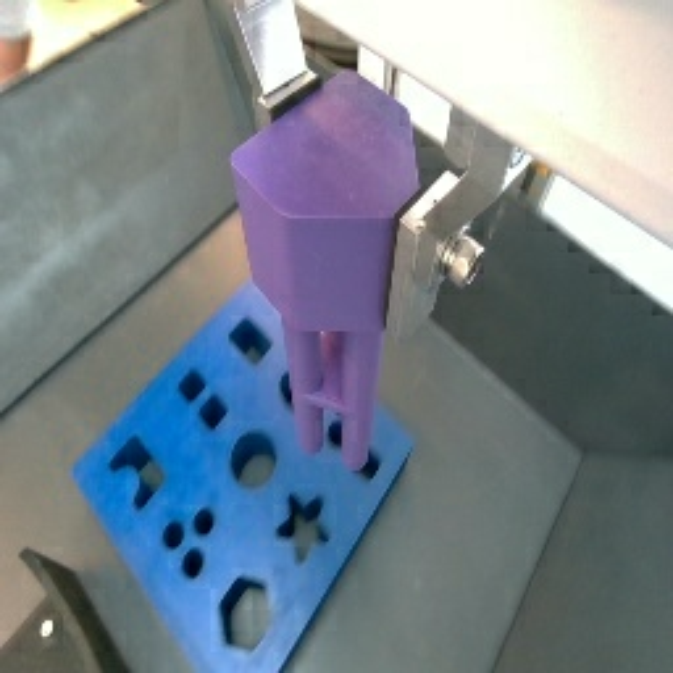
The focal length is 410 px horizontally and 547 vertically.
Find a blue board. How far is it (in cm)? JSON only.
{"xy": [237, 537], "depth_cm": 35.1}
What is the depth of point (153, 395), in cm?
40.3
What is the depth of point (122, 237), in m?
0.501
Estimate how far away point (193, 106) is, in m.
0.543
